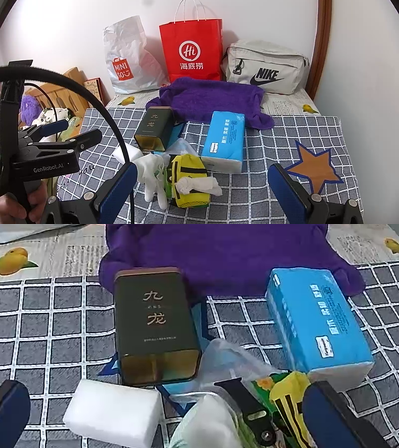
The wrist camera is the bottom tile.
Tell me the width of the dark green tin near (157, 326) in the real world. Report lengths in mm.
80 mm
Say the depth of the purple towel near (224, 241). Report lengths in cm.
53.3 cm
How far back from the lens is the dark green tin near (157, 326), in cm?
32.4 cm
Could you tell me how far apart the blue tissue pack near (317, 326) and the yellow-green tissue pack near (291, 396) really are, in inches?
4.3 in
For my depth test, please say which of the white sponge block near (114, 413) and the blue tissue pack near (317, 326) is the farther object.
the blue tissue pack
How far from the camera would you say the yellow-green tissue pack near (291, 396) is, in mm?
258 mm
